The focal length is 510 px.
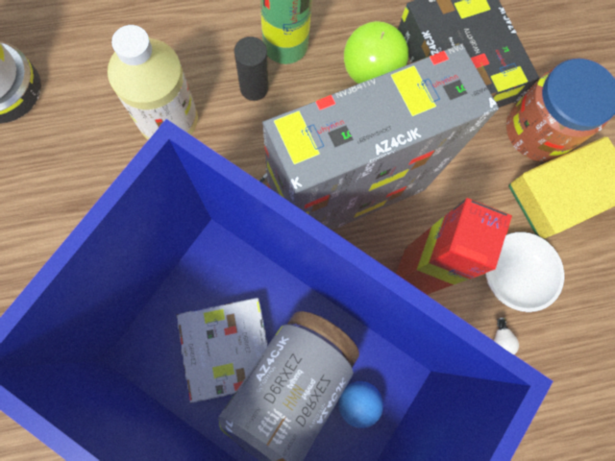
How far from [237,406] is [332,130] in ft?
0.767

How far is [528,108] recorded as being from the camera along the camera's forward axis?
1.761 feet

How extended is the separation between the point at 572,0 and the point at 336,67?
0.314m

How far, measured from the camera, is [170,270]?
532 mm

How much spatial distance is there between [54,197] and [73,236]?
26.3cm

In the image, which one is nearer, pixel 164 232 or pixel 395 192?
pixel 164 232

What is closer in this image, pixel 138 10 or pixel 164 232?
pixel 164 232

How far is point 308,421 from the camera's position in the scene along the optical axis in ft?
1.373

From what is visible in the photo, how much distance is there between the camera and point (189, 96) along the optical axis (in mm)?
529

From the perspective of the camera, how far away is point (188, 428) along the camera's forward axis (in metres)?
0.489

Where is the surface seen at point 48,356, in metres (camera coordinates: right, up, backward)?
(-0.194, -0.094, -0.384)

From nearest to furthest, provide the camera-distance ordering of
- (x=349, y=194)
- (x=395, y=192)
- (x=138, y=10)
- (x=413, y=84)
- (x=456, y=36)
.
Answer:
1. (x=413, y=84)
2. (x=349, y=194)
3. (x=395, y=192)
4. (x=456, y=36)
5. (x=138, y=10)

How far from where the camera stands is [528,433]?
20.54 inches

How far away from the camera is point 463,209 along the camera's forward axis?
37.1 centimetres

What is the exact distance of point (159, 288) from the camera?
53.3cm

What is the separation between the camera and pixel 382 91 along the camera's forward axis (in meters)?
0.376

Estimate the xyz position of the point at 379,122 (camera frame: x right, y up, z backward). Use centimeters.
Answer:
(5.2, 7.8, -37.1)

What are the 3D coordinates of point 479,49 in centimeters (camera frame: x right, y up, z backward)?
(18.7, 19.7, -55.7)

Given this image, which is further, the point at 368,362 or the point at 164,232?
the point at 368,362

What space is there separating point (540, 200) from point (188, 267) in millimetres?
375

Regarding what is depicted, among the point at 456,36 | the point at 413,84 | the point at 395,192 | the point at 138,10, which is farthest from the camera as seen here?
the point at 138,10

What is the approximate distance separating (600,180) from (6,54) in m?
0.630

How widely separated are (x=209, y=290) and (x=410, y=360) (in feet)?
0.725
